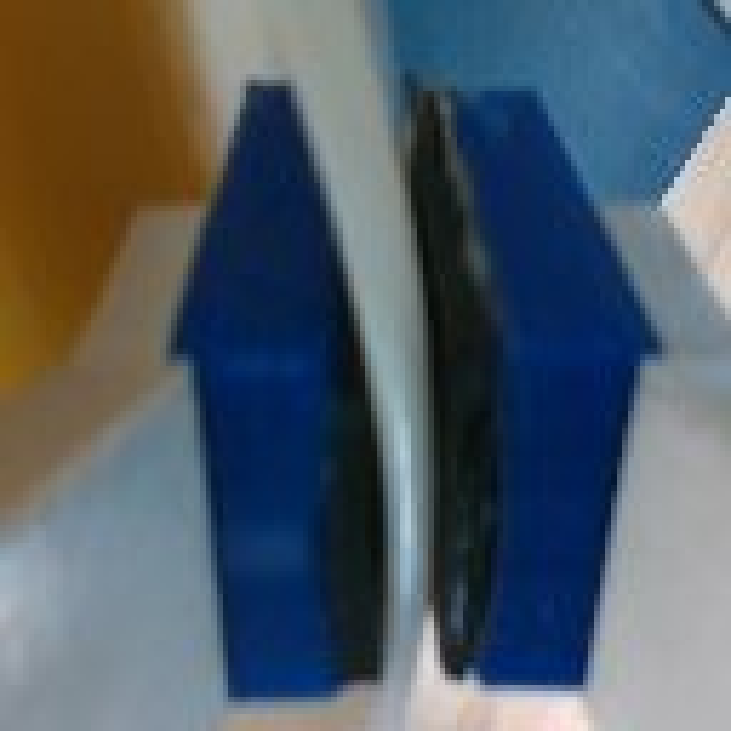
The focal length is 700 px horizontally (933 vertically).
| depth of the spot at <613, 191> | 44 cm |
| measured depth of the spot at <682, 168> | 43 cm |
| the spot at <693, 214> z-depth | 44 cm |
